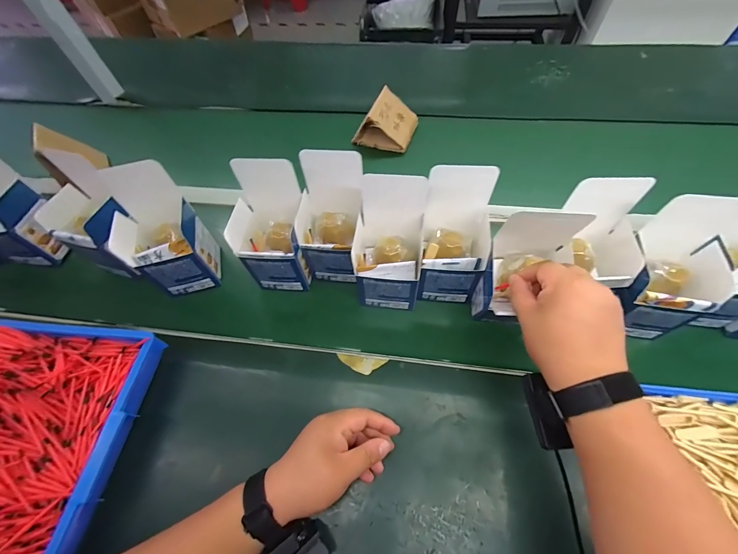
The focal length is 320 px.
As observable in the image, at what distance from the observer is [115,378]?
0.407m

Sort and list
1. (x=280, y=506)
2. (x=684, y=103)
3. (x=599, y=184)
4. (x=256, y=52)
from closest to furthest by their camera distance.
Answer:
(x=280, y=506) < (x=599, y=184) < (x=684, y=103) < (x=256, y=52)

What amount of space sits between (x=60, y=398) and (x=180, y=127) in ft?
3.767

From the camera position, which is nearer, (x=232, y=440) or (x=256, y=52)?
(x=232, y=440)

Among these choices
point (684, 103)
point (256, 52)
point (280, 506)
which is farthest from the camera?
point (256, 52)

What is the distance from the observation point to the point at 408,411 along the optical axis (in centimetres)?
40.5

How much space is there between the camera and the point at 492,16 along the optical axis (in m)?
1.658

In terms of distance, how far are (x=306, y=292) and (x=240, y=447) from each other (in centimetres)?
22.8

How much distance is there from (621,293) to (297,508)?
0.437 m

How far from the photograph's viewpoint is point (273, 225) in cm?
46.3

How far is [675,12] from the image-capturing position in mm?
1484

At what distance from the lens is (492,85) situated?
2.505ft

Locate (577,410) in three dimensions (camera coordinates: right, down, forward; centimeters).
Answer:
(17.5, 11.2, 26.7)

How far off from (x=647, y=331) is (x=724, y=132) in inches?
20.54

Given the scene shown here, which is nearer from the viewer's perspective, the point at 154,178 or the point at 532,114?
the point at 154,178

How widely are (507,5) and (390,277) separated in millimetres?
1936

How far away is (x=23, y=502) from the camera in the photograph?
0.347 metres

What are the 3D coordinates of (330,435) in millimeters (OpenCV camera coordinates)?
(-40, 164, 330)

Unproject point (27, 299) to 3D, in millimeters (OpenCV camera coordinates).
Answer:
(-661, 44, 617)

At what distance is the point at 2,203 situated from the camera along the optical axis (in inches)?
18.13

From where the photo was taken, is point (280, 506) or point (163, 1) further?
point (163, 1)

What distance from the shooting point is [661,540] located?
0.727 feet

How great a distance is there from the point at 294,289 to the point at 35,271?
1.500ft
